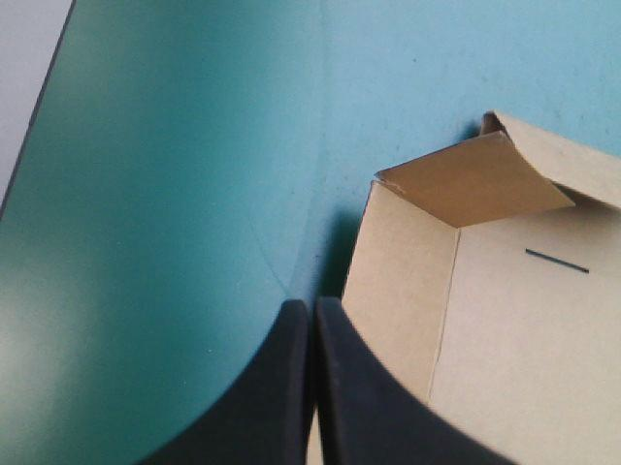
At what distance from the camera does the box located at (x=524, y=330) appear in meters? The camera is 0.351 m from the box located at (x=524, y=330).
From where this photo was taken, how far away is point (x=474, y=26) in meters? About 0.404 m from the camera.
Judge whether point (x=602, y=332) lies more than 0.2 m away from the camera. Yes.
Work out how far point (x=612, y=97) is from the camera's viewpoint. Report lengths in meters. Depth: 0.420 m.
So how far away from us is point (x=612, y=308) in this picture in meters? 0.368 m or so.
